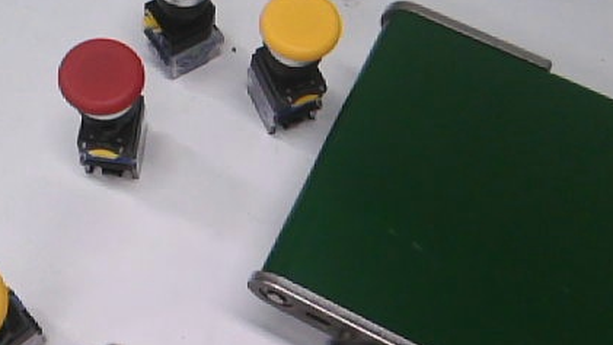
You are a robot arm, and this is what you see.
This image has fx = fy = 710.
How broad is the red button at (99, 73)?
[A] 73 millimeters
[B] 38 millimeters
[B]
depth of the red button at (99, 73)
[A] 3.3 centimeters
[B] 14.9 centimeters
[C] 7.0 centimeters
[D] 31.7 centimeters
[D]
